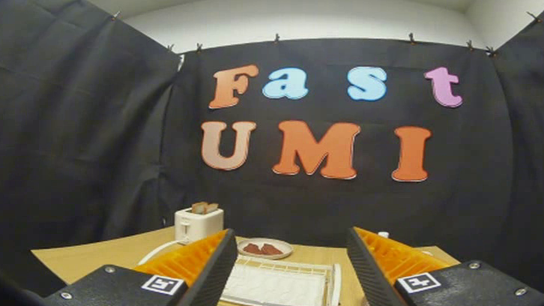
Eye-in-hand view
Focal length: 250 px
- is the camera less than 77 inches away from the point at (207, 96)
a: No
b: Yes
- b
- Is the point at (333, 208) further away from the camera than the point at (237, 190)?
a: No
b: Yes
- a
- How far off is the point at (317, 190) from whoever took this picture?
a: 25.7 inches
b: 18.0 inches
c: 36.7 inches
d: 12.6 inches
- c
- Now determine: the point at (107, 205) or the point at (174, 64), which is farther from the camera?
a: the point at (107, 205)
b: the point at (174, 64)
- b
- Work out how far the point at (267, 116) is from the camera's viewpoint.
a: 10.8 inches
b: 41.5 inches
c: 21.2 inches
d: 81.2 inches
- b
- How far apart, point to point, are the point at (107, 205) and the point at (237, 190)?
a: 25.3 inches
b: 46.0 inches
c: 83.7 inches
- a
- What is the true 3D distance from the point at (333, 208) to the point at (174, 64)?
a: 91.7 inches
b: 48.0 inches
- b
